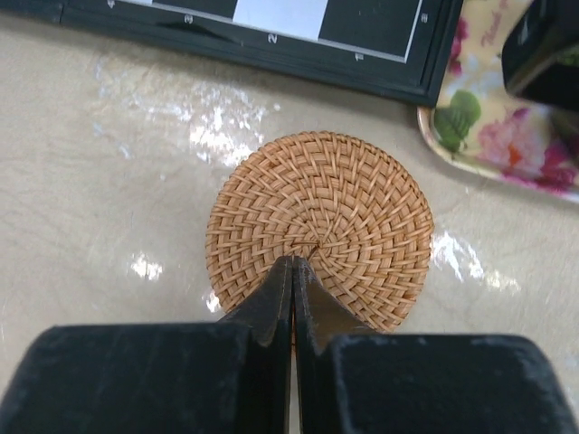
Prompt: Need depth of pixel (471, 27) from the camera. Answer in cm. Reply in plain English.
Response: From the lens, pixel (471, 27) is about 15.2cm away.

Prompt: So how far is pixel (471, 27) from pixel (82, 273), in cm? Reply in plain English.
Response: Going straight from pixel (471, 27) to pixel (82, 273) covers 20.9cm.

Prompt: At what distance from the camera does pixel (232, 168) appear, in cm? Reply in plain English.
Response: The camera is separated from pixel (232, 168) by 16.2cm.

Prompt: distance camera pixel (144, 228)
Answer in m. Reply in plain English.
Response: The estimated depth of pixel (144, 228) from the camera is 0.165m.

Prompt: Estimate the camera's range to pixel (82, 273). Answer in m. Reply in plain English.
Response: Looking through the camera, pixel (82, 273) is about 0.167m away.

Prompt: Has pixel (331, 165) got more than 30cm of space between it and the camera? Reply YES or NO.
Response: NO.

